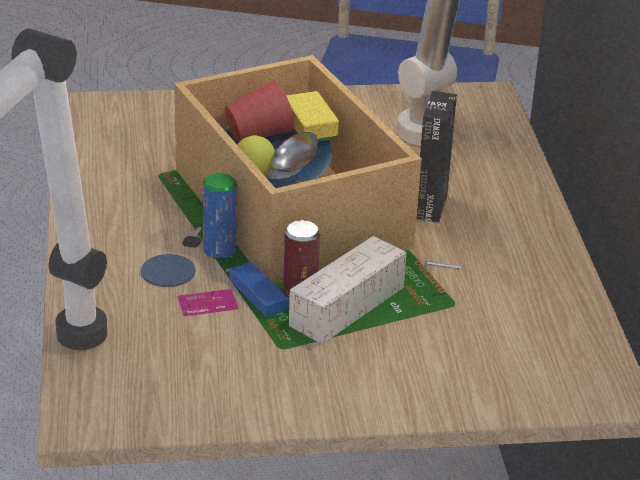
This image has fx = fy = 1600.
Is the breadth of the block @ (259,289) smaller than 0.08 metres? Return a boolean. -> true
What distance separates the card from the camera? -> 2.46 metres.
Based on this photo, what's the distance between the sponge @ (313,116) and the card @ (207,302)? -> ~0.40 metres
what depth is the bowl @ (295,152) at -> Approximately 2.61 metres.
